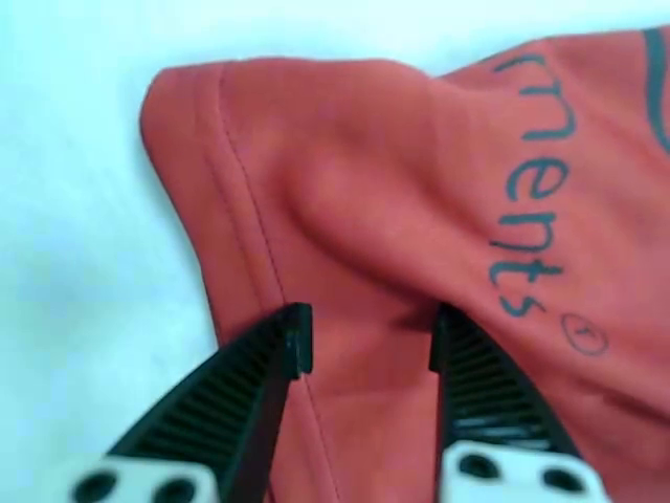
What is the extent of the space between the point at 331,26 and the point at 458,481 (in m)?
0.097

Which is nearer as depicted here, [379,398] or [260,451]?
[260,451]

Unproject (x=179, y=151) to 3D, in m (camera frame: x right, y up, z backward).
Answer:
(-0.035, 0.023, -0.116)

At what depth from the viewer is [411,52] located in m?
0.117

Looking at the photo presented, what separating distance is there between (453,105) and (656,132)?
0.170ft

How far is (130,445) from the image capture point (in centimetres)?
8.1

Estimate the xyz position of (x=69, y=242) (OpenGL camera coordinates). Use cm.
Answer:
(-6.7, 0.1, -12.6)

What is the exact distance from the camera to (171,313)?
0.135m

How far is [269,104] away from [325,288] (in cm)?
4.9

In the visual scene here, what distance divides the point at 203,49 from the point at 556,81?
8.4 centimetres

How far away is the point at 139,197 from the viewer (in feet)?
0.401

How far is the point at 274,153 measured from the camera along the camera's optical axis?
0.378ft

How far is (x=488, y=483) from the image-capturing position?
0.238 feet

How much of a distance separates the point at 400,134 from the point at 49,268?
9.8 centimetres

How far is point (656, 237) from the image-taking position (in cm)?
12.6

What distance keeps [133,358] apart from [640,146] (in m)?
0.147

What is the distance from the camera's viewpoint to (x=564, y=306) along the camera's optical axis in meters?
0.129

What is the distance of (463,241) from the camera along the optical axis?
123 millimetres

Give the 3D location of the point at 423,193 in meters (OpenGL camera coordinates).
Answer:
(0.024, 0.013, -0.117)

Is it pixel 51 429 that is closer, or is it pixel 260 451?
pixel 260 451
